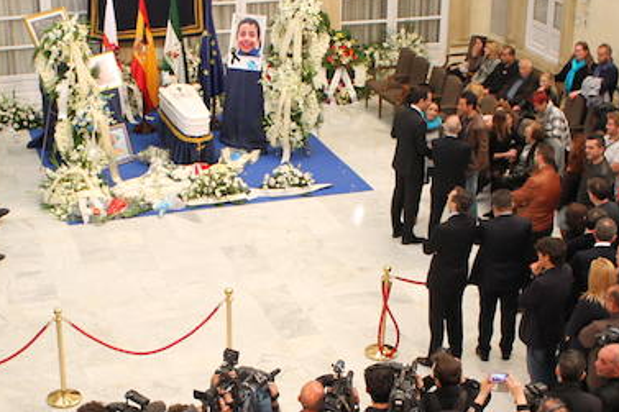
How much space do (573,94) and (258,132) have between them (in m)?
3.89

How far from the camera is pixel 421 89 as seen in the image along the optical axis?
1373 centimetres

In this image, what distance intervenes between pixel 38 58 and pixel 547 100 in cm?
583

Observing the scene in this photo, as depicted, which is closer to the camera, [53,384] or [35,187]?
[53,384]

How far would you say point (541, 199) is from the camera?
36.2ft

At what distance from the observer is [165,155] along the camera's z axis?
14903 mm

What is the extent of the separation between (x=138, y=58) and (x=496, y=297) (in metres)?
7.30

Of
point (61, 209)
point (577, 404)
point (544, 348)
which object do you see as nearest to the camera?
point (577, 404)

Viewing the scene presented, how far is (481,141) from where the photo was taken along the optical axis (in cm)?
1310

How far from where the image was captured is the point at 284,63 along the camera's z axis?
14.9 m

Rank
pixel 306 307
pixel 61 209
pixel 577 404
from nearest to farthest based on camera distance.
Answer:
pixel 577 404, pixel 306 307, pixel 61 209

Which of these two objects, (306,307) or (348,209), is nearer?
(306,307)

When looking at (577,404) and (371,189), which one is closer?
(577,404)

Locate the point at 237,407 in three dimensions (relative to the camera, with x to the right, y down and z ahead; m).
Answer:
(-0.41, 1.15, 6.84)

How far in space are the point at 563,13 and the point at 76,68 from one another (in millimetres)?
6909

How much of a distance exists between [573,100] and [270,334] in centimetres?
525

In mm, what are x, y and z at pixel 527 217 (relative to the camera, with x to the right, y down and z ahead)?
(1976, 109, 11114)

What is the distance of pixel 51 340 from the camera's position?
421 inches

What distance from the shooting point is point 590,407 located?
22.7ft

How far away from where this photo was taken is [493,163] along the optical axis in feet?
43.7

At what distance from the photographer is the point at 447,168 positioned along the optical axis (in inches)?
461

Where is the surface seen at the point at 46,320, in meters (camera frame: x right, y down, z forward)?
(-2.43, 1.06, 11.06)

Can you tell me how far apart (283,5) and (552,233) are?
5143mm
